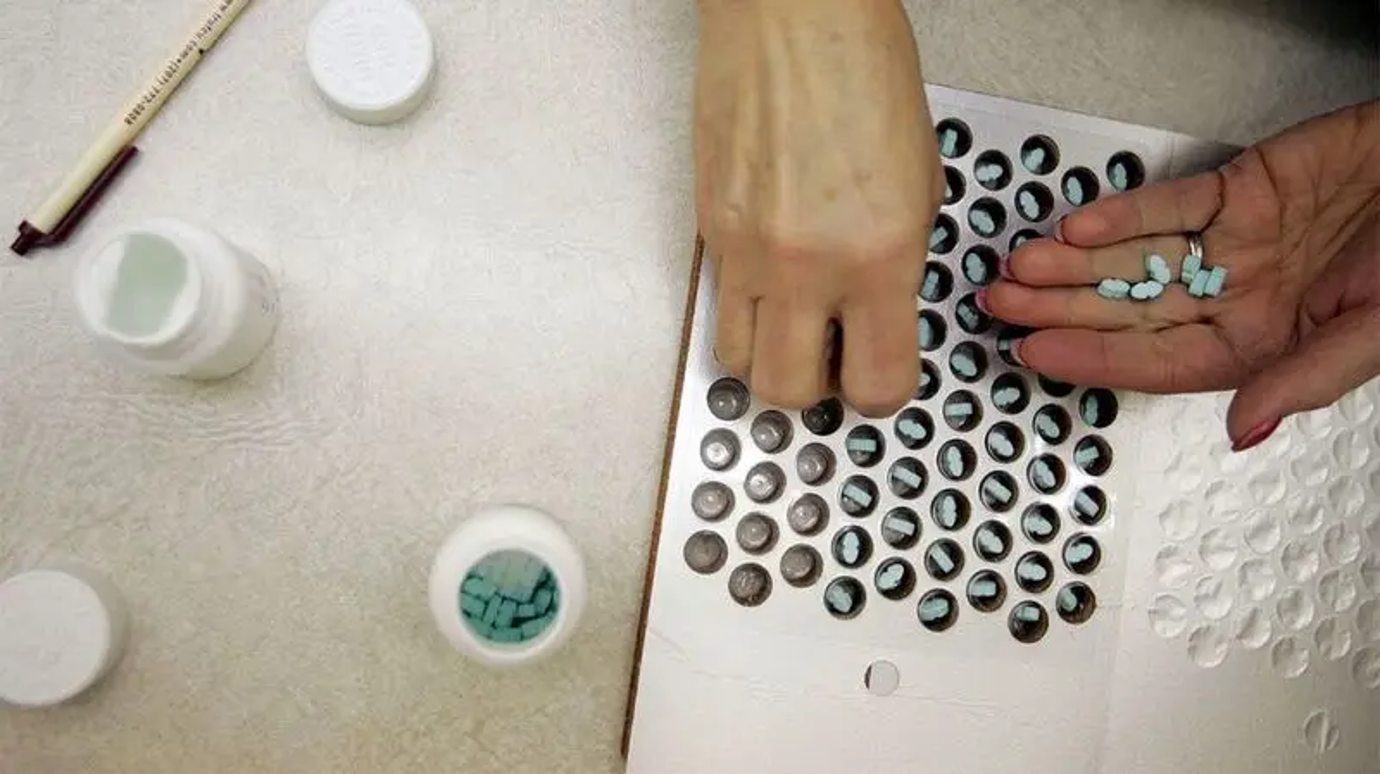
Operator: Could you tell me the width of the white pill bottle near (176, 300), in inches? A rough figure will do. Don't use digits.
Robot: Two inches
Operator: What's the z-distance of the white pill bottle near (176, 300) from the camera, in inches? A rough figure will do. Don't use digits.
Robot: Seventeen inches
